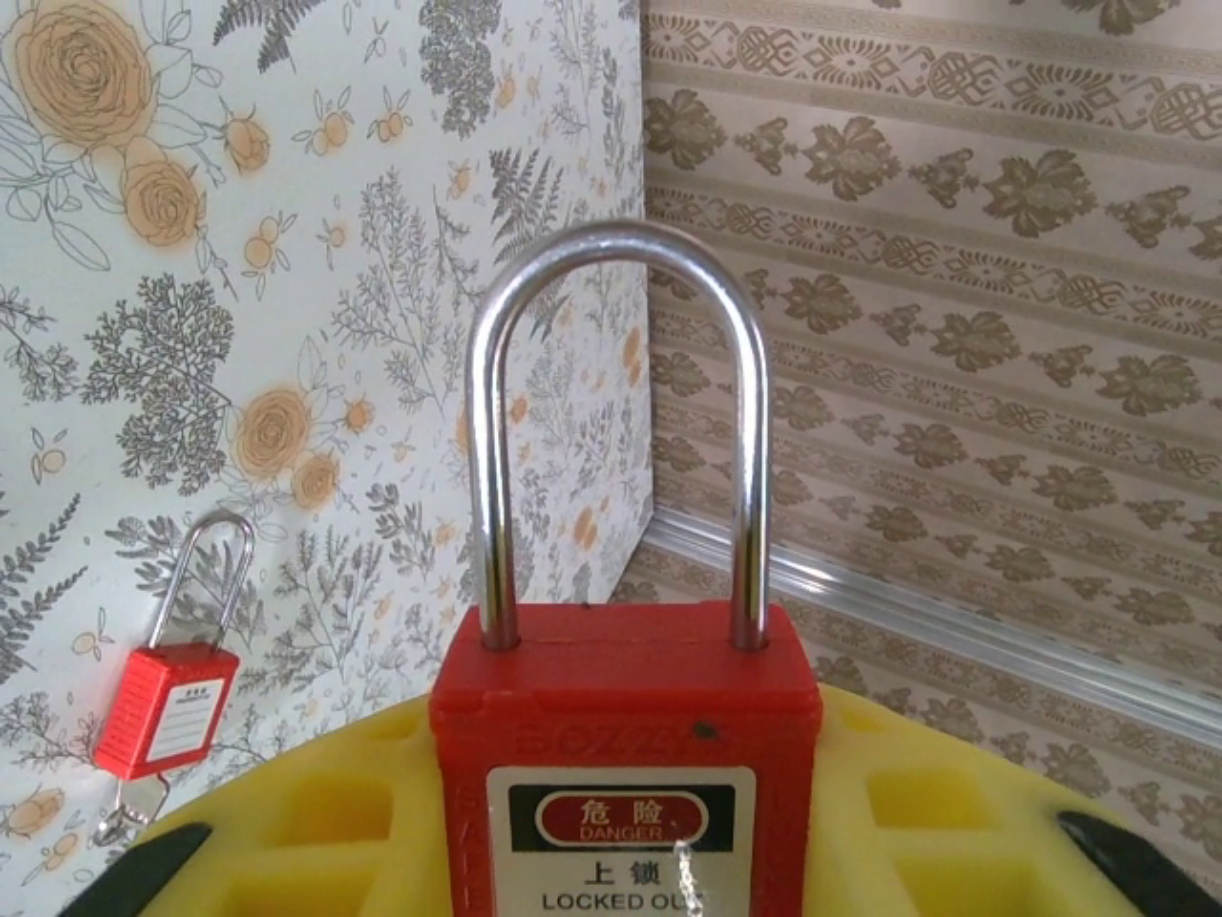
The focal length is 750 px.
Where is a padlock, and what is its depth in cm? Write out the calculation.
Location: (176, 686)
Edge pixels: (143, 776), (235, 515)
Size in the image = sqrt((235 - 143)^2 + (776 - 515)^2) = 277 px
Physical size ≈ 10.4 cm
Depth = focal length * physical size / size in the image = 750 * 10.4 / 277 = 28.2 cm
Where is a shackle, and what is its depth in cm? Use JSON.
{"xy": [669, 249], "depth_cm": 7.5}
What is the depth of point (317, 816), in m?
0.07
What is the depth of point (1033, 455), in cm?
70.1
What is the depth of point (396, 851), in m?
0.07
